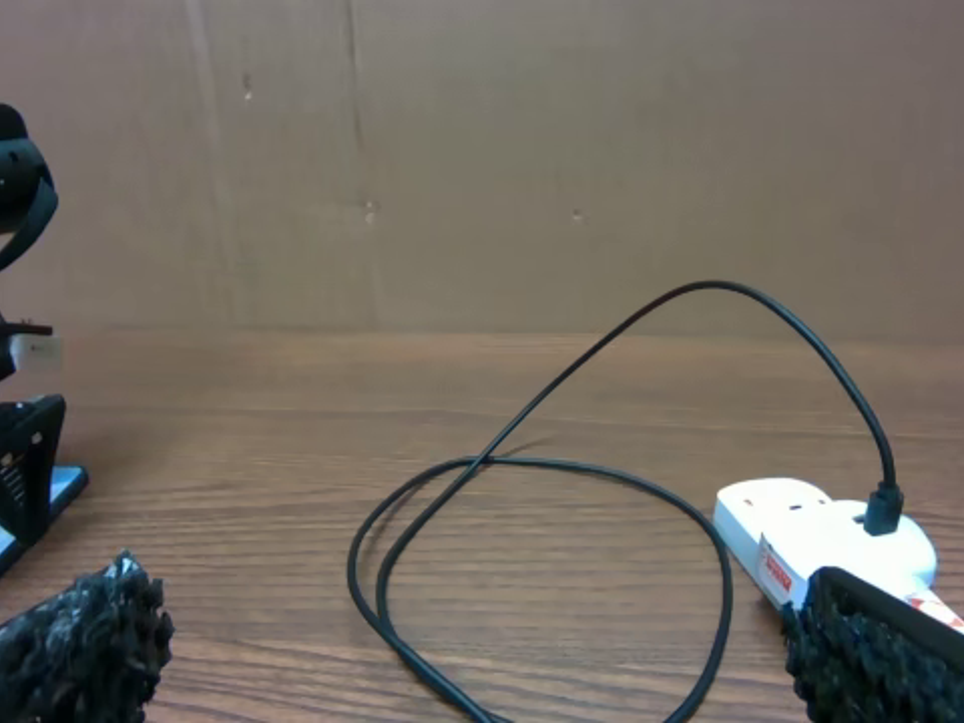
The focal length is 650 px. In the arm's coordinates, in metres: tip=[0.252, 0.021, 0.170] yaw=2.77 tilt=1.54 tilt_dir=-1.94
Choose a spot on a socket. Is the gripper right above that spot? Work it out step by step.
Socket: pixel (816, 543)
Where the gripper would land: below the picture
Offset right in the picture ~ 0.141 m
Offset up in the picture ~ 0.153 m
Picture right, in the arm's axes = (cos(yaw), sin(yaw)) = (cos(2.77), sin(2.77)) = (-0.932, 0.363)
Picture up, in the arm's axes = (-sin(yaw), cos(yaw)) = (-0.363, -0.932)
Move = offset right * picture right + offset up * picture up = 0.141 * (-0.932, 0.363) + 0.153 * (-0.363, -0.932) = (-0.187, -0.091) m
New position = tip + move = (0.252, 0.021) + (-0.187, -0.091) = (0.065, -0.070) m
Distance to move = sqrt((-0.187)**2 + (-0.091)**2) = 0.208 m
Lined up (within 0.02 m)? 0.208 >= 0.02, so no
